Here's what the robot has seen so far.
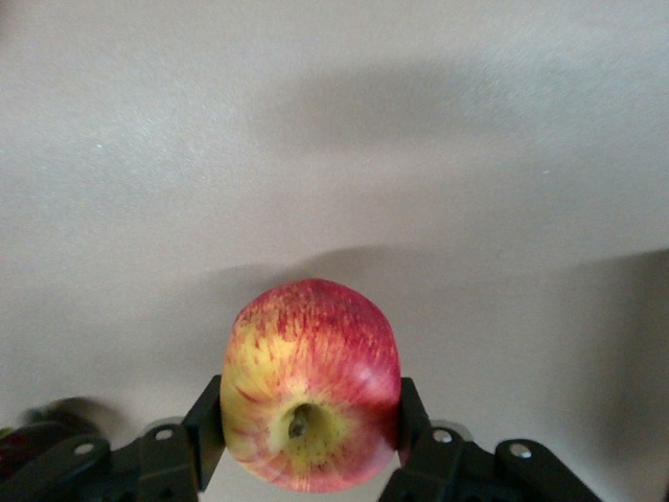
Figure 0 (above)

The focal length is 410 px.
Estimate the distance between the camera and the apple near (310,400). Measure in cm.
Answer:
13.0 cm
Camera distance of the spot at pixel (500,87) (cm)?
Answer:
18.4 cm
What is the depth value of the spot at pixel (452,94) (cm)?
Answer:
18.4 cm
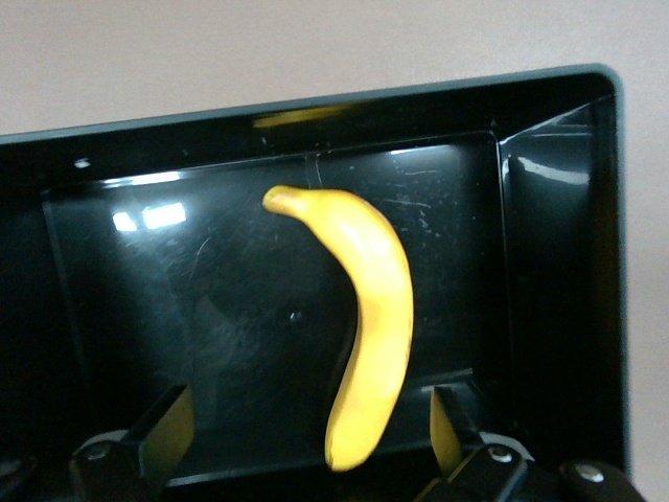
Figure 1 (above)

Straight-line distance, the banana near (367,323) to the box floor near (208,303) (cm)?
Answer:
10.8 cm
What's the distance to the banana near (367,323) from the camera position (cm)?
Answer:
23.8 cm
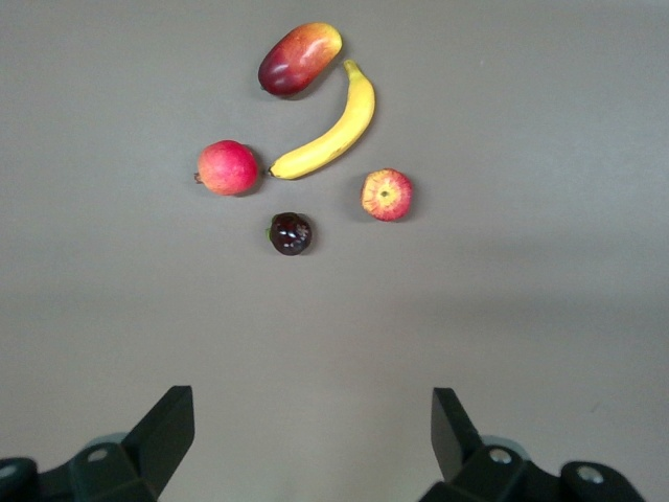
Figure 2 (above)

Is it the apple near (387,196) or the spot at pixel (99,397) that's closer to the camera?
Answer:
the apple near (387,196)
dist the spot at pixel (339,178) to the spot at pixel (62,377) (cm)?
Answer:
57.1 cm
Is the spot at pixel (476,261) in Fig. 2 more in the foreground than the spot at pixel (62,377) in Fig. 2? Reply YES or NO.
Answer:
YES
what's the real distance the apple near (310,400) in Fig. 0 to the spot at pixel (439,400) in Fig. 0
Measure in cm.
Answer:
13.0 cm
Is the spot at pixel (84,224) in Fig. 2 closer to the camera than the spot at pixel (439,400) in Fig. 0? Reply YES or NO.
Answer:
NO
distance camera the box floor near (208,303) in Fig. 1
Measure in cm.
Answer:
26.9 cm
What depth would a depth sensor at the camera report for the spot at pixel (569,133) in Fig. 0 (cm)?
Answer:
19.2 cm
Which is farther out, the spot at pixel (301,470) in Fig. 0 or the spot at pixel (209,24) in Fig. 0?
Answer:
the spot at pixel (209,24) in Fig. 0
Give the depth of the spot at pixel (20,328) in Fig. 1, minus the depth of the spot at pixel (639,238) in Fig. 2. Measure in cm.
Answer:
-33.8 cm
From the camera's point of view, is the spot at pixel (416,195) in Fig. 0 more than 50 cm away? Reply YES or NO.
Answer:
NO
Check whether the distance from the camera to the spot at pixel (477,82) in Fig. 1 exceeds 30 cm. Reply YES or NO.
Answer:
NO
